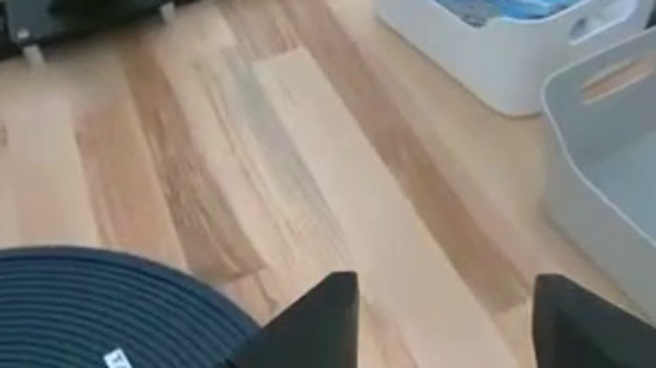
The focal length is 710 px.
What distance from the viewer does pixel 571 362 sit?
87 millimetres

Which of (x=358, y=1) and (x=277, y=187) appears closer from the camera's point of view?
(x=277, y=187)

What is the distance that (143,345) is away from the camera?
1.225 ft

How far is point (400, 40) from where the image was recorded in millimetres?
532

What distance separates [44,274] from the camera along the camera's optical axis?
0.413m

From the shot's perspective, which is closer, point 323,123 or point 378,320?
point 378,320

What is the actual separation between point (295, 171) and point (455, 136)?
105 mm

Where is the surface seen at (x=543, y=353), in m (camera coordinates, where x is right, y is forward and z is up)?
(0.030, 0.097, -0.024)

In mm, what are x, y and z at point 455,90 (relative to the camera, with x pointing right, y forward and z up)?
(88, 484, 64)

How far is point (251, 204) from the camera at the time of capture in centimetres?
43.5

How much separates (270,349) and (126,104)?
1.533 feet

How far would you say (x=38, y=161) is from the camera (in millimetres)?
488

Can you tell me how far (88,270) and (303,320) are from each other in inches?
13.85

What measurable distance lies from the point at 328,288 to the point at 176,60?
0.477 m

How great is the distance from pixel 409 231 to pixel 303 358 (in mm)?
333

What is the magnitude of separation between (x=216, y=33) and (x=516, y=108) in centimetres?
24.9

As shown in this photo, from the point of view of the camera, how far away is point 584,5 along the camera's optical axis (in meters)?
0.399

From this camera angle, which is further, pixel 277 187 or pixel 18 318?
pixel 277 187

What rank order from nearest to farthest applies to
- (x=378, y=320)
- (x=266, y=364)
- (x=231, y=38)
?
(x=266, y=364) < (x=378, y=320) < (x=231, y=38)

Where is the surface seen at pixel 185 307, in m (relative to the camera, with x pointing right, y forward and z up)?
(-0.075, 0.386, -0.066)

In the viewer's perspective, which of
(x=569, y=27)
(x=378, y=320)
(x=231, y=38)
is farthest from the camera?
(x=231, y=38)

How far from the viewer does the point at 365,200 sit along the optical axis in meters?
0.426

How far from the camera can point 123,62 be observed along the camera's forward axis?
0.556m
